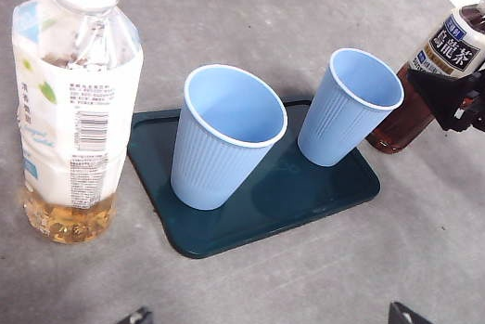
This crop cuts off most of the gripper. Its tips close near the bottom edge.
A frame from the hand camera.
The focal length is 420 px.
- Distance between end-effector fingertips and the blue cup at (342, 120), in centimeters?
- about 33.0 centimeters
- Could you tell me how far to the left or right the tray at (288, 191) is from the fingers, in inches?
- right by 0.7 inches
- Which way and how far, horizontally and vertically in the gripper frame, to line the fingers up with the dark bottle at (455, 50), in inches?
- right by 7.4 inches, up by 3.1 inches
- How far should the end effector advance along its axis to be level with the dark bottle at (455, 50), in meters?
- about 0.364 meters
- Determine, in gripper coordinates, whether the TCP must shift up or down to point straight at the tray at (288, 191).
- down
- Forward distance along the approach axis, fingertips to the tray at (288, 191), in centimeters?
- about 32.2 centimeters
